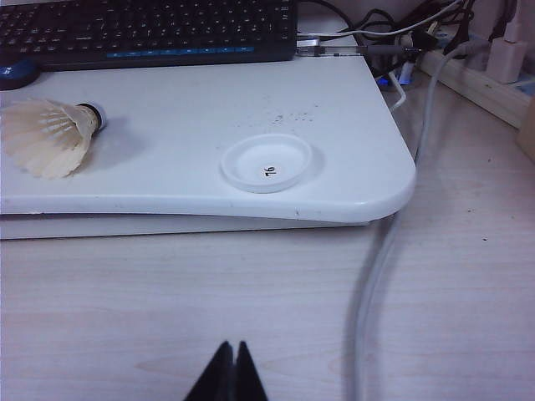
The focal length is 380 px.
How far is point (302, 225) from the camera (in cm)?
28.0
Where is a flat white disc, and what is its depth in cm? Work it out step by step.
Pixel: (267, 163)
Edges: (222, 172), (315, 154)
Size in the image = √((315 − 222)² + (172 − 154)²) = 95 px
Actual size ≈ 7.1 cm
Depth = focal length × actual size ÷ size in the image = 380 × 7.1 ÷ 95 = 28.4 cm
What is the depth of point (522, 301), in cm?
24.6
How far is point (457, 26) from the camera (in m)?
0.529
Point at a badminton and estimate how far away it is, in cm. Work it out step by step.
Pixel: (46, 134)
Edges: (52, 100), (52, 178)
Size in the image = 178 − 100 = 78 px
Actual size ≈ 5.9 cm
Depth = focal length × actual size ÷ size in the image = 380 × 5.9 ÷ 78 = 28.7 cm
